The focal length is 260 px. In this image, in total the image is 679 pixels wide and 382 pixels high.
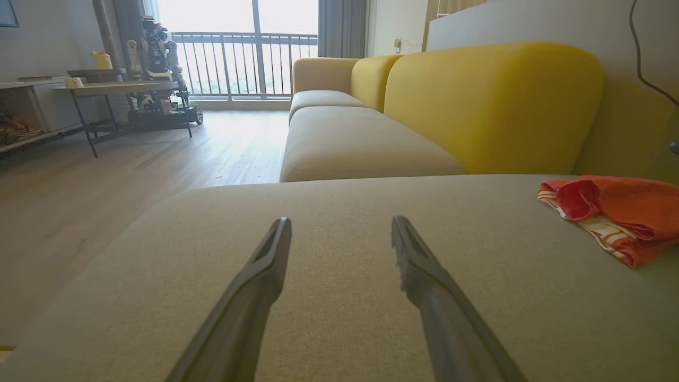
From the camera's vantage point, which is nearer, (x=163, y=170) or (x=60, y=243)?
(x=60, y=243)

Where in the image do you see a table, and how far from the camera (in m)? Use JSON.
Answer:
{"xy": [122, 90], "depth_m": 1.849}

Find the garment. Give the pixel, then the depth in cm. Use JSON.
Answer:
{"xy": [620, 212], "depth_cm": 34.2}

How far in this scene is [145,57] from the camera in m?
2.321

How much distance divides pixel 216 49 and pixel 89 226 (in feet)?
10.793

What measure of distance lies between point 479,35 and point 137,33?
363.8 centimetres

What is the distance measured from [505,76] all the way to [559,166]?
0.327 meters

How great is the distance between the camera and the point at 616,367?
21.6 cm

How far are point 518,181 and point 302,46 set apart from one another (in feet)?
12.448

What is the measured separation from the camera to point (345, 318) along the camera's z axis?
0.247 meters

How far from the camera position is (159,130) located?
247.8 cm

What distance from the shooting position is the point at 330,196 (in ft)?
1.516

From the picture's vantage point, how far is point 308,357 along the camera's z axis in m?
0.219

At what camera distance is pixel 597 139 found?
2.387ft

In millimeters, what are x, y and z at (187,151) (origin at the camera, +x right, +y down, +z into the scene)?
(-1153, -385, 1949)

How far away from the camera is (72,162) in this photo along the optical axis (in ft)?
5.471

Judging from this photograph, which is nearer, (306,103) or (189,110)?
(306,103)

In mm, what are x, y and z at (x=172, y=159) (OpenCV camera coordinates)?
(-1168, -298, 1786)

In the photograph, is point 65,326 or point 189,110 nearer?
point 65,326
